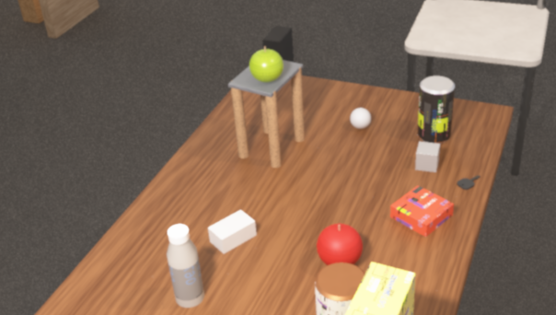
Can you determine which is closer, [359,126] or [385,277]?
[385,277]

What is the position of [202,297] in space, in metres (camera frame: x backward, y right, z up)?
(-1.184, -0.117, -0.218)

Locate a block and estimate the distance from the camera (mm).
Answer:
(232, 231), 1263 mm

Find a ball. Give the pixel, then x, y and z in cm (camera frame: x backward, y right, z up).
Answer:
(360,118), at (-151.9, 16.7, 7.9)

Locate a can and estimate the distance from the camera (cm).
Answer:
(435, 110), 143.6 cm

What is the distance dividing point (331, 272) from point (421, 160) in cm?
42.5

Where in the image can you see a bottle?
(184, 267)

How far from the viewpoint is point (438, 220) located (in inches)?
50.32

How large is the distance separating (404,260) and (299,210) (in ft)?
0.72

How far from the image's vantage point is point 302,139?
1.52m

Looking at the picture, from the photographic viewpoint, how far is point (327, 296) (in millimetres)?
1028

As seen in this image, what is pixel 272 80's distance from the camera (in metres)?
1.38

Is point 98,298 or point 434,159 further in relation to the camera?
point 434,159

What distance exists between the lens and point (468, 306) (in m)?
2.15

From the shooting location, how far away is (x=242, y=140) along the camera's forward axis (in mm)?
1464

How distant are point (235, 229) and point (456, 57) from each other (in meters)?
1.41

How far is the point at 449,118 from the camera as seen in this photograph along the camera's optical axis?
57.42 inches

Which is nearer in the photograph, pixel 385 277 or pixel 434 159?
pixel 385 277

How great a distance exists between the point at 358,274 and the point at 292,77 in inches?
19.92

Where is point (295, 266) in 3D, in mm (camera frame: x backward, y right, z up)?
(-1232, 29, -178)

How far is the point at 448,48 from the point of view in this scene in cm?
244.3
